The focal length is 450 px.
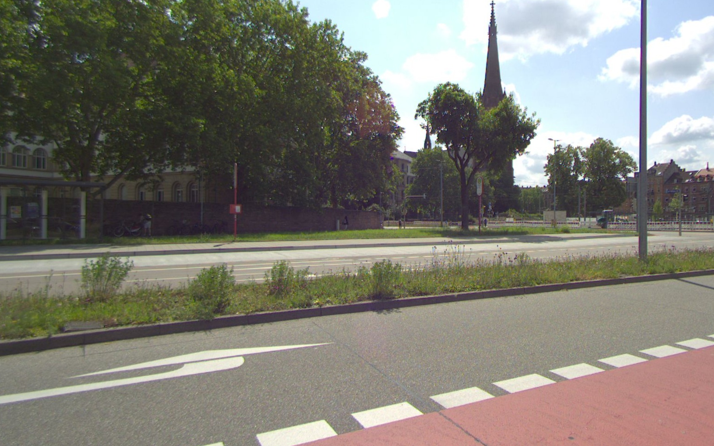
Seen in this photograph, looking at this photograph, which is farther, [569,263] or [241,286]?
[569,263]

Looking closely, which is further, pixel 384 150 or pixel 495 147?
pixel 384 150

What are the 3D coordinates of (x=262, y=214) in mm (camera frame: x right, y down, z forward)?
(-8042, -675, 39597)

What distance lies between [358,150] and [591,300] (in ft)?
120

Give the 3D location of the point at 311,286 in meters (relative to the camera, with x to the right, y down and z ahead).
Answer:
(-0.75, 1.00, 7.66)

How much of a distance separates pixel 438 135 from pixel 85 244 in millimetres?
23798

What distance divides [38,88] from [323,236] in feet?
46.3

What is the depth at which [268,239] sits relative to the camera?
71.3 feet

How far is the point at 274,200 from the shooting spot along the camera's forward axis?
1586 inches

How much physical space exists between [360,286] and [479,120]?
25101mm

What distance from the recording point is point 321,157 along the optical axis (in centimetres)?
4575

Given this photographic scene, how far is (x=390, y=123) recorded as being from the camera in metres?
45.2

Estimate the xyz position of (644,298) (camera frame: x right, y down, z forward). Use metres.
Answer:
(4.89, 1.23, 7.44)

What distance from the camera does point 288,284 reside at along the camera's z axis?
747cm

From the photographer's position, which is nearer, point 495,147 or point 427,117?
point 495,147

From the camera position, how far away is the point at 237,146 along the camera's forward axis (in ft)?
121

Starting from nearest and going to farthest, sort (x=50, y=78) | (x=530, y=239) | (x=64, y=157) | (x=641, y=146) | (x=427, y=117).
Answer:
1. (x=641, y=146)
2. (x=50, y=78)
3. (x=530, y=239)
4. (x=64, y=157)
5. (x=427, y=117)

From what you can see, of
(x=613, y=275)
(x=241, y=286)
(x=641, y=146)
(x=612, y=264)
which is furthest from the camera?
(x=641, y=146)

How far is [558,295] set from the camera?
774 cm

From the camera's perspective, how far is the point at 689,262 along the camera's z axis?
11.3 meters

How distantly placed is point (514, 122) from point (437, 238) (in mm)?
14422

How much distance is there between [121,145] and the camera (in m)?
27.4

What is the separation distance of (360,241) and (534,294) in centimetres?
1421
